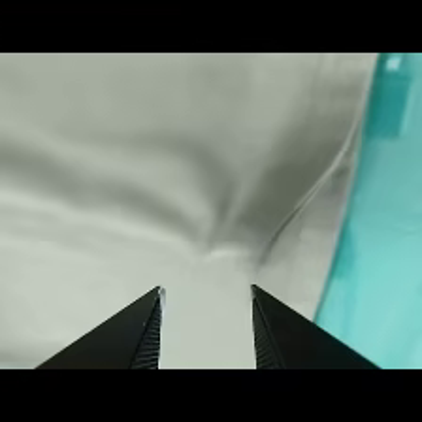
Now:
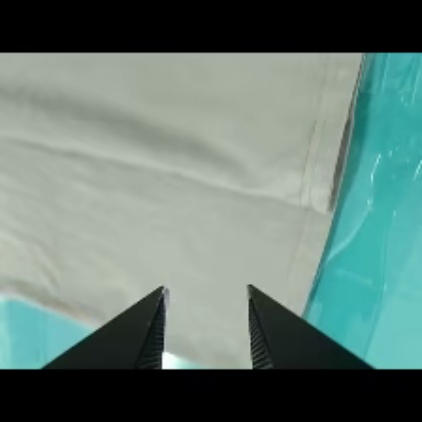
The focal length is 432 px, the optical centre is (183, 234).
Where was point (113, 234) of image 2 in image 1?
[53, 288]
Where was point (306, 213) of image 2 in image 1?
[292, 264]
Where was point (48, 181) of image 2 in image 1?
out of view
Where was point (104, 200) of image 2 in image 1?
[35, 251]
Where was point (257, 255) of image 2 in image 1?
[233, 307]
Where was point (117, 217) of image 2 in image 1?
[55, 270]
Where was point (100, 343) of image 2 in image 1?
on the gripper
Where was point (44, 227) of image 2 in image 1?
out of view
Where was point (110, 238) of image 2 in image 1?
[49, 292]
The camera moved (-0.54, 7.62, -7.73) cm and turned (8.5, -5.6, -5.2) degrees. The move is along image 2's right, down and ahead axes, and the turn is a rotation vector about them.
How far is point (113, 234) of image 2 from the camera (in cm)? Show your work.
Match in image 1: (53, 288)
Lens distortion: small
Corrected for the turn = (53, 288) rotated by (-8.5, 5.6, 5.2) degrees = (88, 342)
Shift in y = 342 - 234 = 108 px
Pixels from centre = 342 - 234 = 108 px
Depth = (focal length * move down - pixels from centre * move ahead) / shift = (432 * 7.62 - 108 * (-7.73)) / 108 = (3291.84 - (-834.84)) / 108 = 4126.68 / 108 = 38.2 cm
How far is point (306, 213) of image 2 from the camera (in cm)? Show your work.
Match in image 1: (292, 264)
Lens distortion: small
Corrected for the turn = (292, 264) rotated by (-8.5, 5.6, 5.2) degrees = (335, 344)
Shift in y = 344 - 213 = 131 px
Pixels from centre = 344 - 234 = 110 px
Depth = (focal length * move down - pixels from centre * move ahead) / shift = (432 * 7.62 - 110 * (-7.73)) / 131 = (3291.84 - (-850.3)) / 131 = 4142.14 / 131 = 31.6 cm
